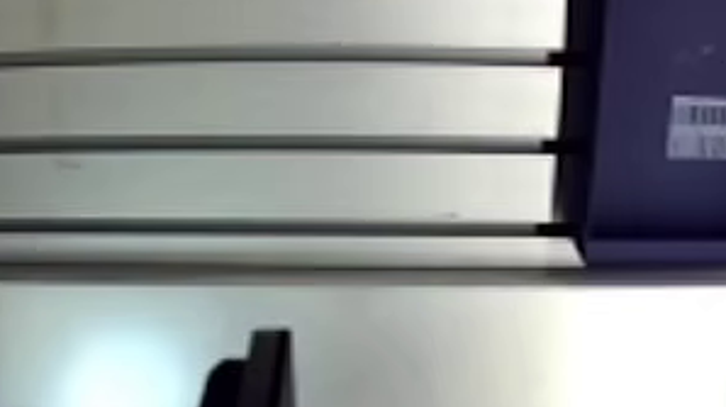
Q: Quick one: depth of the table near column 210, row 88? Reply in plain English.
A: I'd estimate 50 centimetres.
Q: Point column 412, row 188 — depth? Reply in plain English.
A: Roughly 52 centimetres.
Q: For this image, determine the depth of point column 125, row 264. Reply in plain English.
A: Depth: 54 centimetres.
Q: Find the distance between point column 381, row 71 and the camera. Reply in plain English.
A: It's roughly 50 centimetres from the lens.
